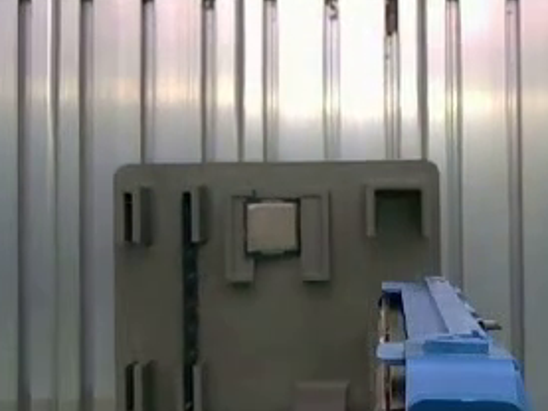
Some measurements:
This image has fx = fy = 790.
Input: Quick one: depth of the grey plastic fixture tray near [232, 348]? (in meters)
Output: roughly 0.514 m
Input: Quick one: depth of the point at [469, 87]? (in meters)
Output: roughly 0.503 m
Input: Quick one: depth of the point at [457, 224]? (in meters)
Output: roughly 0.504 m
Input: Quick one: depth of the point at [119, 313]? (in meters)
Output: roughly 0.522 m
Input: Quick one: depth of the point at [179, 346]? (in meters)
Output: roughly 0.514 m
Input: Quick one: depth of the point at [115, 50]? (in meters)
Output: roughly 0.531 m
